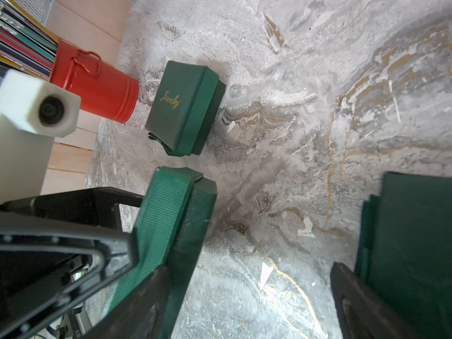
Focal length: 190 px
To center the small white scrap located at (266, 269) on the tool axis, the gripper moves 1.0 centimetres right and 4.5 centimetres down.
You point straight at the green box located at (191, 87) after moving 6.3 centimetres left and 7.0 centimetres up.
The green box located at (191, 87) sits 19.0 centimetres from the camera.
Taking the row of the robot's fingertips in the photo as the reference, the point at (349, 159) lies above it.
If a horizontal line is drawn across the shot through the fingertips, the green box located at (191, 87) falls above it.
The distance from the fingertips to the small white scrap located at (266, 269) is 6.0 centimetres.
